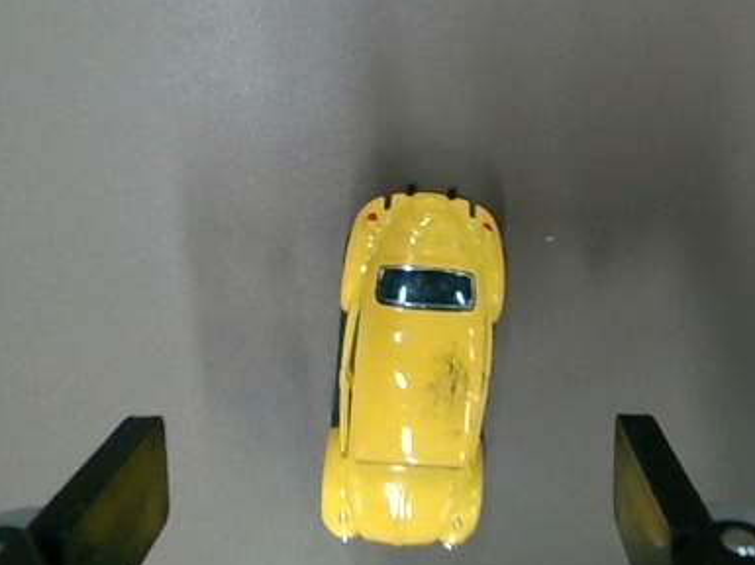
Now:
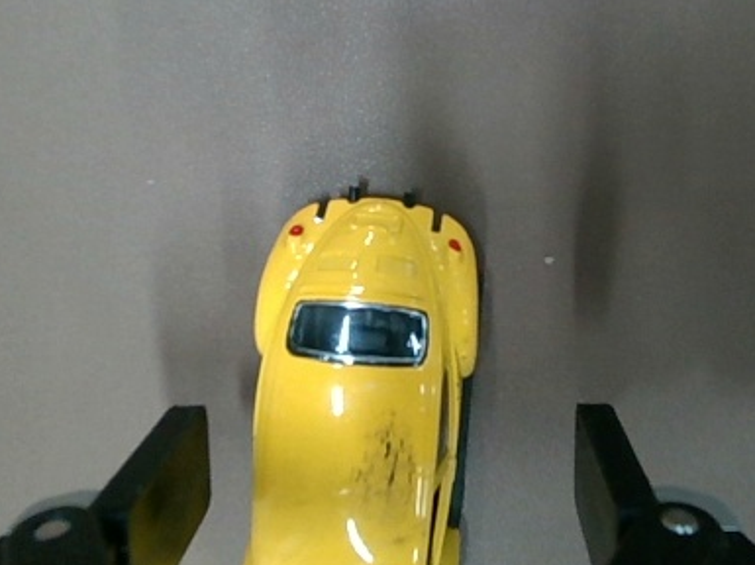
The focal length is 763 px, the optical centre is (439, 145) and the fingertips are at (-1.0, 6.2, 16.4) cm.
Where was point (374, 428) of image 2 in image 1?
[441, 354]
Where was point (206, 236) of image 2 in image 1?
[295, 223]
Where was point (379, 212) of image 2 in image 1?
[431, 203]
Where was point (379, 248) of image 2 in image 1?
[435, 228]
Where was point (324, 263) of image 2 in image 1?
[397, 240]
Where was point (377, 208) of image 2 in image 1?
[429, 200]
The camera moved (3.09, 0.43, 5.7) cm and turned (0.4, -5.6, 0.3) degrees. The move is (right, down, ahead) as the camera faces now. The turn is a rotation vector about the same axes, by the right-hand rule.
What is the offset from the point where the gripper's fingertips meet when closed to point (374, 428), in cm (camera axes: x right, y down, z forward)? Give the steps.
Same point in image 1: (441, 354)
Lens distortion: small
Without the rotation = (441, 354) rotated by (-0.4, 5.6, -0.3) degrees = (517, 361)
Disparity in x = 517 − 374 = 143 px
Pixels from centre = 517 − 439 = 78 px
Depth = (focal length × move right − pixels from centre × move ahead) / disparity = (763 × 3.09 − 78 × 5.7) / 143 = (2357.67 − 444.6) / 143 = 1913.07 / 143 = 13.4 cm
Right of the camera = (x − centre x) × depth / focal length = (374 − 439) × 13.4 / 763 = -1.1 cm
Down from the camera = (y − centre y) × depth / focal length = (428 − 145) × 13.4 / 763 = 5.0 cm
Offset = (right, down, depth) − fingertips = (-1.1, 5.0, 13.4) − (-1.0, 6.2, 16.4) = (-0.1, -1.2, -3.0) cm
Is that point where the fingertips would close? maybe
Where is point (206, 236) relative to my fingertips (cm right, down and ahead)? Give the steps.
Same point in image 1: (295, 223)
Lens distortion: small
Without the rotation = (295, 223) rotated by (-0.4, 5.6, -0.3) degrees = (371, 228)
Disparity in x = 371 − 206 = 165 px
Pixels from centre = 371 − 439 = -68 px
Depth = (focal length × move right − pixels from centre × move ahead) / disparity = (763 × 3.09 − (-68) × 5.7) / 165 = (2357.67 − (-387.6)) / 165 = 2745.27 / 165 = 16.6 cm
Right of the camera = (x − centre x) × depth / focal length = (206 − 439) × 16.6 / 763 = -5.1 cm
Down from the camera = (y − centre y) × depth / focal length = (236 − 145) × 16.6 / 763 = 2.0 cm
Offset = (right, down, depth) − fingertips = (-5.1, 2.0, 16.6) − (-1.0, 6.2, 16.4) = (-4.1, -4.2, 0.2) cm
Is that point where the fingertips would close? no
